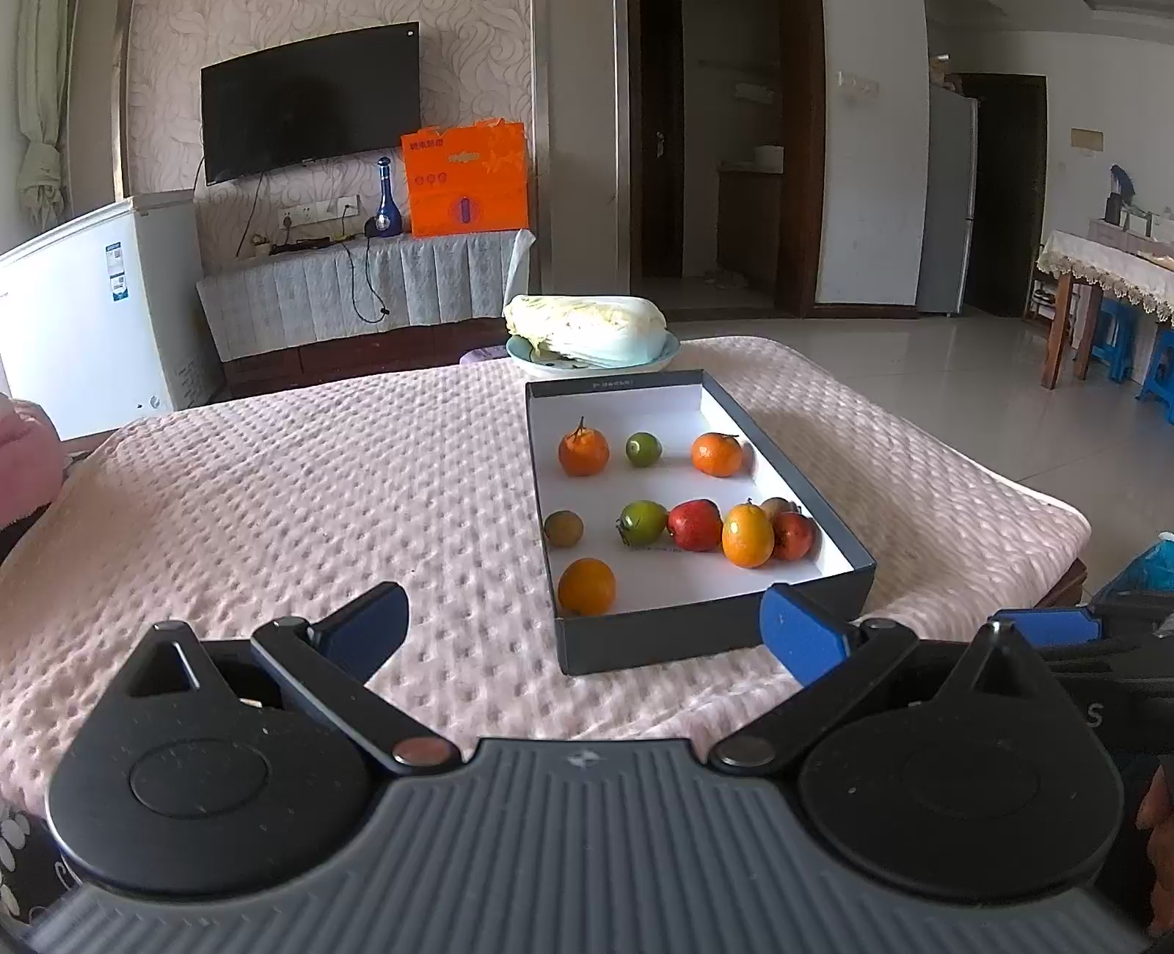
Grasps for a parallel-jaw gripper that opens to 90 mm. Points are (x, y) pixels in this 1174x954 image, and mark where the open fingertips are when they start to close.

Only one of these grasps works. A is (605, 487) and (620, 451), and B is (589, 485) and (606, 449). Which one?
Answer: B

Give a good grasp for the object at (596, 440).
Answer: [[544, 472], [618, 454]]

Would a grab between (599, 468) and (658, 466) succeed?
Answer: No

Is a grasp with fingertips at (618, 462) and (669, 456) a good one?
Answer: Yes

